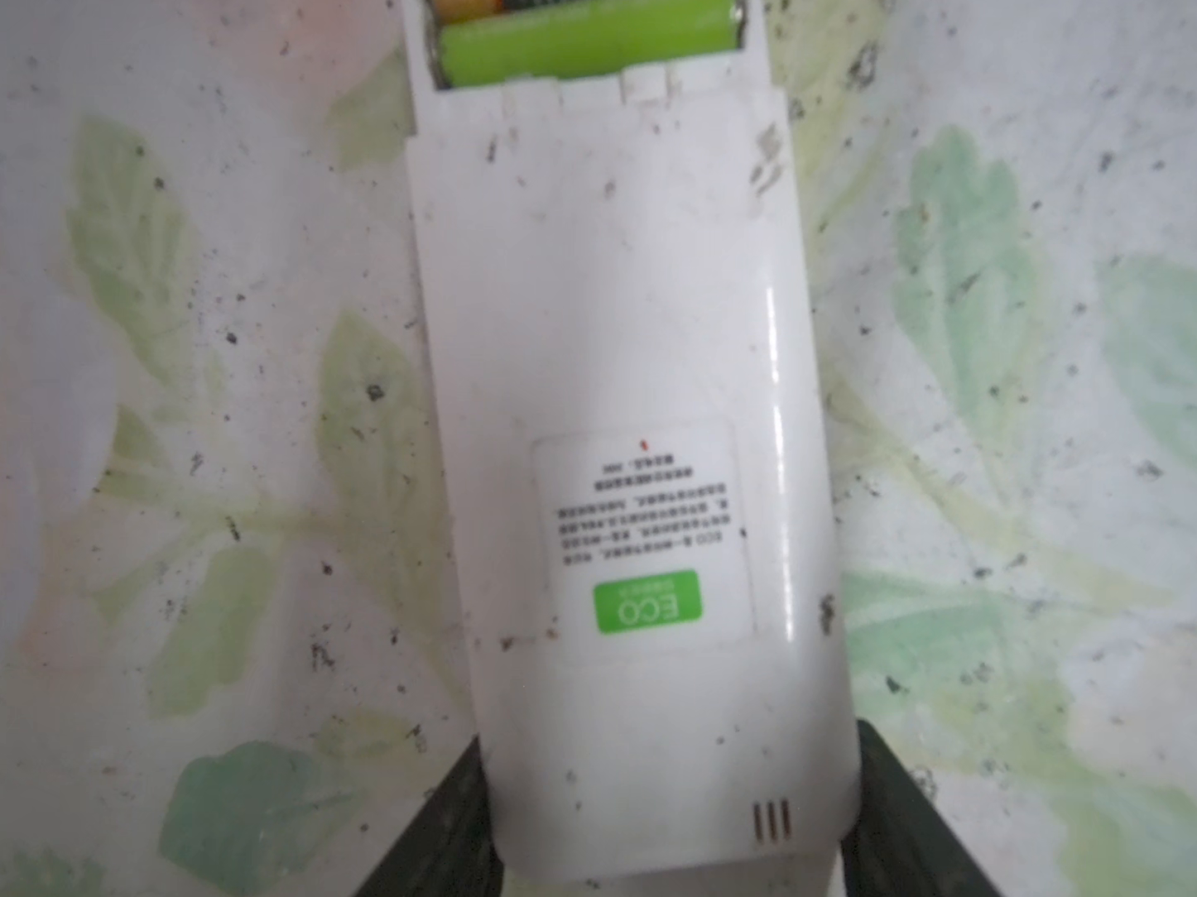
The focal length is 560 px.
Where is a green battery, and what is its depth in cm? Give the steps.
Location: (665, 21)
Edge pixels: (440, 67), (739, 7)
Size in pixels = √((739 − 440)² + (67 − 7)²) = 305 px
Physical size ≈ 4.3 cm
Distance from the camera = focal length × physical size / size in pixels = 560 × 4.3 / 305 = 7.9 cm
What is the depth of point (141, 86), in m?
0.111
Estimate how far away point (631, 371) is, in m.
0.078
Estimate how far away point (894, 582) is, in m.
0.093
